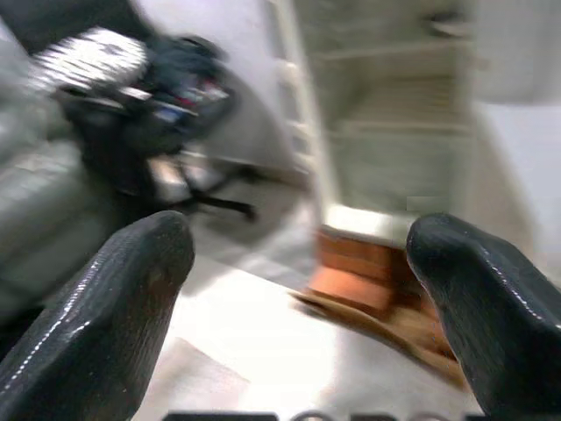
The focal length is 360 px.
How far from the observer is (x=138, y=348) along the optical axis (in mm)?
69

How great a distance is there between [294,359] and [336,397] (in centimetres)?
13.6

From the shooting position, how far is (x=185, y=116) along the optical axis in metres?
1.11

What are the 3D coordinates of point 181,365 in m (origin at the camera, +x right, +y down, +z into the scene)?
(-0.268, 0.421, 0.957)

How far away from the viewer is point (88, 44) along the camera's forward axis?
1102 mm

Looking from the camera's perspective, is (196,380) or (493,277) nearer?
(493,277)

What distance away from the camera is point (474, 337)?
73 mm

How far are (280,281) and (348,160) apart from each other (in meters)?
0.45

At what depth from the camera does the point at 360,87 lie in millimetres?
920

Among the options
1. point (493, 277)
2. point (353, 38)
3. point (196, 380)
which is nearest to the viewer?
point (493, 277)

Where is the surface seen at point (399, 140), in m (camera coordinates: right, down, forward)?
(0.260, -0.149, 0.782)

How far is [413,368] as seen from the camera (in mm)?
815

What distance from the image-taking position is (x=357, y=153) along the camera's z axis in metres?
0.84

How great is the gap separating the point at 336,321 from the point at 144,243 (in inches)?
36.77

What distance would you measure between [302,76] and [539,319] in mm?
737

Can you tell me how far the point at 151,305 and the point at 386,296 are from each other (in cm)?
90.6

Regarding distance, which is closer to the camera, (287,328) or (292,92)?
(292,92)

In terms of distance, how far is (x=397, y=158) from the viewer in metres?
0.80

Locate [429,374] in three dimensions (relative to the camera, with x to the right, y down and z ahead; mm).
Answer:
(336, 375, 798)

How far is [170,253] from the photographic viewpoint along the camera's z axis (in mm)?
84

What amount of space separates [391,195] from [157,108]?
72.0 centimetres

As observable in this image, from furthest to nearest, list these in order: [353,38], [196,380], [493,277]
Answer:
1. [196,380]
2. [353,38]
3. [493,277]

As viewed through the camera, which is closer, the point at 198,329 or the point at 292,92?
the point at 292,92
